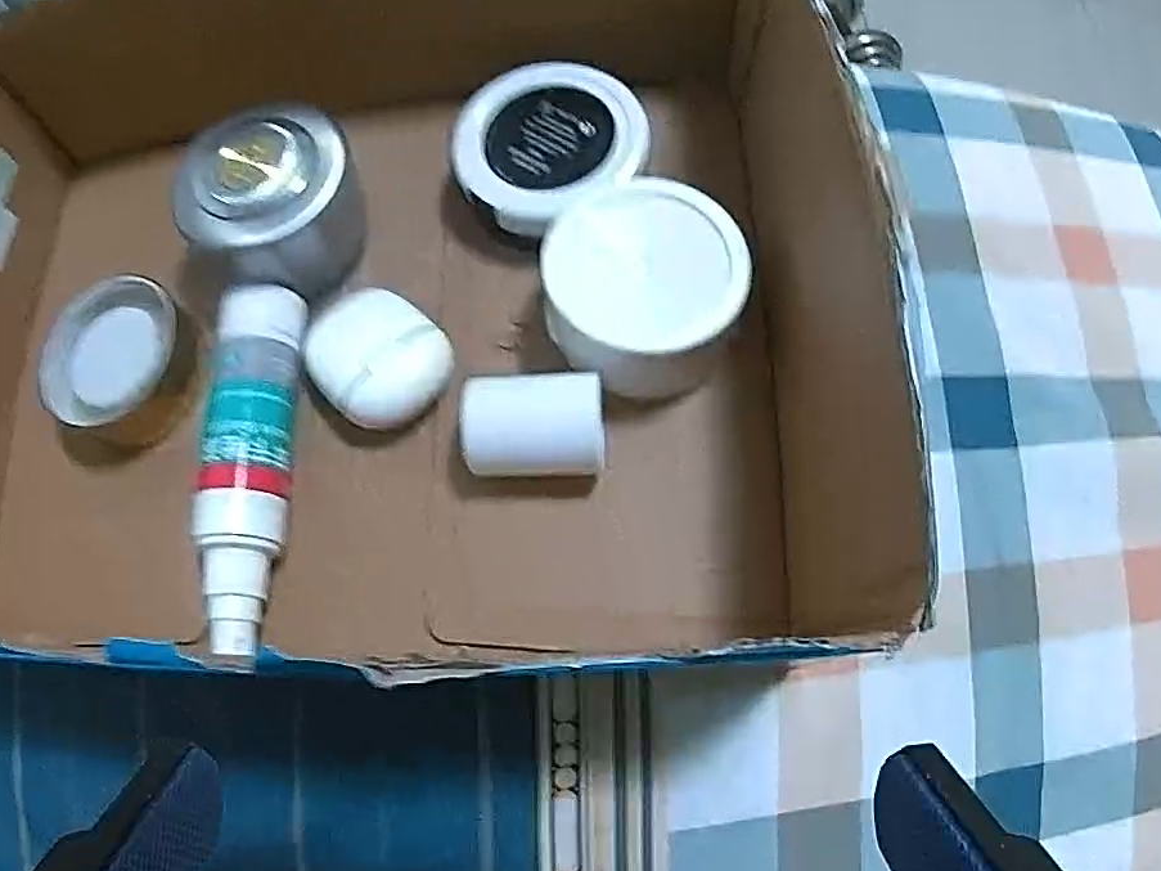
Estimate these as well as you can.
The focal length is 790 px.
[request] In relation to the large white jar, is the spray bottle right or left in the image?
[reply] Left
[request] Which horizontal direction in the frame leads the silver tin @ (270, 196) to the large white jar?
[reply] Right
[request] left or right: which way should the white earbud case @ (379, 357) move to be centred horizontally in the shot?
[reply] Right
